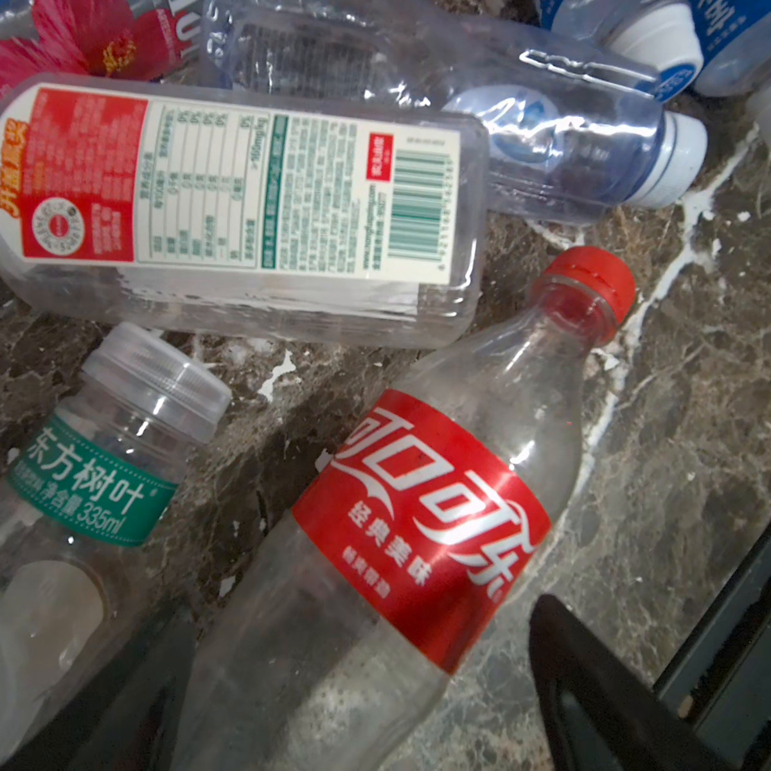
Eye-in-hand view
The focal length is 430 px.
A person facing the same way as the camera: which side of the green-banded bottle seen at (90, 492) is the red-capped bottle seen at (421, 528) on for them, right or left?
Answer: Right.
If the frame were rotated by one half-turn, where would the green-banded bottle seen at (90, 492) sit relative to the red-capped bottle seen at (421, 528), right or left?
Answer: Right.
If a spotlight crossed the photo starting at the right edge, would it light the white-and-red labelled bottle seen at (220, 194) before or after lighting the centre?
Answer: After.
